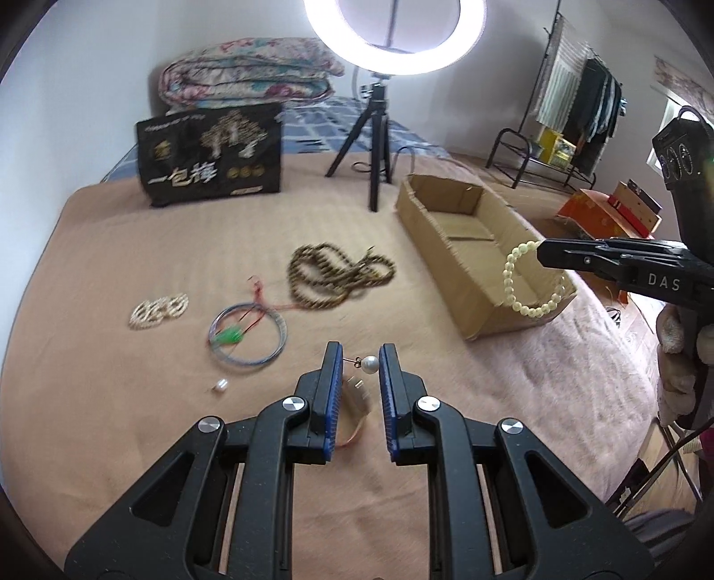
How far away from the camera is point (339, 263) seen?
326 millimetres

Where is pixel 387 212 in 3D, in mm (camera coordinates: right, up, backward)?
(46, 111, -428)

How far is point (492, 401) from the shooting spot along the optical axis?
0.740 ft

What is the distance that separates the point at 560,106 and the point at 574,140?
1.590ft

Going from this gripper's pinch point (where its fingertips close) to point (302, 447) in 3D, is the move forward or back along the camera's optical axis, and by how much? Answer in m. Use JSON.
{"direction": "back", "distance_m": 0.068}

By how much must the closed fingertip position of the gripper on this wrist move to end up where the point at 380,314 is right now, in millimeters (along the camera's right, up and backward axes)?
(23, 1, -150)

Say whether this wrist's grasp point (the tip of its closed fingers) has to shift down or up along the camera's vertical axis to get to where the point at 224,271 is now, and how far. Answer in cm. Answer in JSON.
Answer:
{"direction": "up", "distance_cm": 4.7}

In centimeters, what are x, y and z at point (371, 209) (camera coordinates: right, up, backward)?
(2.2, 11.5, -42.6)

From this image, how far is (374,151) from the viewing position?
39.4 centimetres

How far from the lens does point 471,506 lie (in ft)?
0.127

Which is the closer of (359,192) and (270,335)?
(270,335)

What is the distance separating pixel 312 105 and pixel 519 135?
143.2 centimetres

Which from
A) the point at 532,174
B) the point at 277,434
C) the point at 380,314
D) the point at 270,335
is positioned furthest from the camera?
the point at 532,174

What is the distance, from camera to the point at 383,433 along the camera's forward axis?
19.5cm

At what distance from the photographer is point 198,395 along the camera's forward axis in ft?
0.610

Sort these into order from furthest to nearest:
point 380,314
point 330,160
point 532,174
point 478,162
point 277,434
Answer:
point 532,174 → point 478,162 → point 330,160 → point 380,314 → point 277,434

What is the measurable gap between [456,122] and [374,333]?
2.068 meters

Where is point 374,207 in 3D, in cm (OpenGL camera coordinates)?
(2.6, 11.9, -42.9)

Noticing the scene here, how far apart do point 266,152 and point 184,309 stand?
10.17 inches

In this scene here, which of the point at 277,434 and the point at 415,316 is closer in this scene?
the point at 277,434

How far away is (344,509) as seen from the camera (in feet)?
0.487

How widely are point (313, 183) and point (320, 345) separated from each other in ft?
1.048

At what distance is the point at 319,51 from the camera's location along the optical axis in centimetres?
77.7

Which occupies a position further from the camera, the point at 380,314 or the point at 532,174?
the point at 532,174

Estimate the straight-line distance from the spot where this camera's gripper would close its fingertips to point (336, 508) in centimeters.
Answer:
13.1

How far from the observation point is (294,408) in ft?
0.240

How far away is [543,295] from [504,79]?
2.180 m
